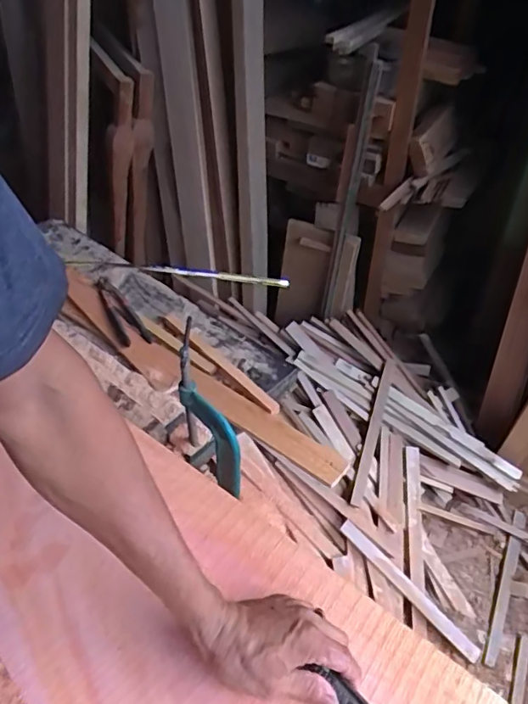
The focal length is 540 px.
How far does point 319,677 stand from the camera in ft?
1.586

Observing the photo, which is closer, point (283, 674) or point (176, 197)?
point (283, 674)

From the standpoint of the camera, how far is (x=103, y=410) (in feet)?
1.480

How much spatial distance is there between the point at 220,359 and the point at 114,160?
91.0cm

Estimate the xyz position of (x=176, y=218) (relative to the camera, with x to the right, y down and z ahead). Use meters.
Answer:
(-0.276, -0.421, 1.707)

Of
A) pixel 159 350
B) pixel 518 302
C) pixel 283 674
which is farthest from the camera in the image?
pixel 518 302

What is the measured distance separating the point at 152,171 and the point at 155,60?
0.317m

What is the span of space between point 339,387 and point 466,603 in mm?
655

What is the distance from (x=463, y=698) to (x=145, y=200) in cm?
154.6

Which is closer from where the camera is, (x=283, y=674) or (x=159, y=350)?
(x=283, y=674)

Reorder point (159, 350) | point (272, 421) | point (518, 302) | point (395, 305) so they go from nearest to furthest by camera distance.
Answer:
point (272, 421) < point (159, 350) < point (518, 302) < point (395, 305)

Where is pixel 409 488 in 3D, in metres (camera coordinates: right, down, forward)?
(0.403, 0.377, 1.500)

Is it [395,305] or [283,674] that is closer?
[283,674]

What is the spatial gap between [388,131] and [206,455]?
1.054 m

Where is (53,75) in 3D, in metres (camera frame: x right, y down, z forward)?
(-0.593, -0.782, 1.531)

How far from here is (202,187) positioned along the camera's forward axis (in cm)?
159.3

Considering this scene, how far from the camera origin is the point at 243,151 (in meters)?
1.486

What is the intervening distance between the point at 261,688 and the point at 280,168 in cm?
157.4

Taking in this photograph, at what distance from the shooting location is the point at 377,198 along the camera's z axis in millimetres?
1571

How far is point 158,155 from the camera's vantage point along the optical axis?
162.0cm

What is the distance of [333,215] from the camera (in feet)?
5.934

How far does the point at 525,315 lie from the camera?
154.4cm

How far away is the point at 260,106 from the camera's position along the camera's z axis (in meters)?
1.406
